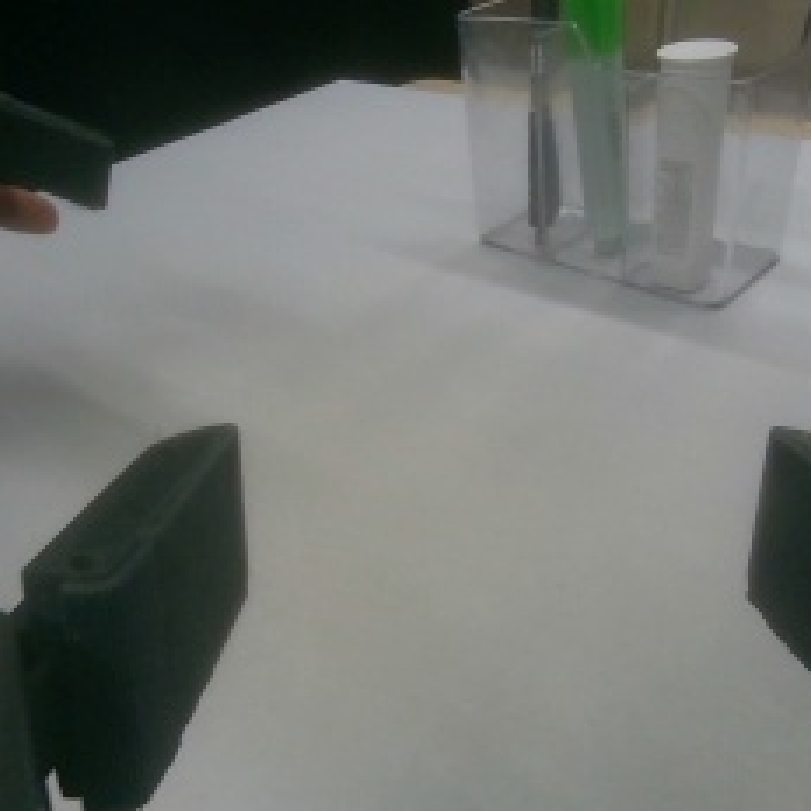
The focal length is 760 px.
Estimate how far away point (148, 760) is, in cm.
7.2
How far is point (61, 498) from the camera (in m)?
0.254
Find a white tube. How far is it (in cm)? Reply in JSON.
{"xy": [693, 61], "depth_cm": 25.8}
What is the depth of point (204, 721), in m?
0.181
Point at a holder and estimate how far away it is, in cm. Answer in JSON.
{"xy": [634, 148], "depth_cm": 28.5}
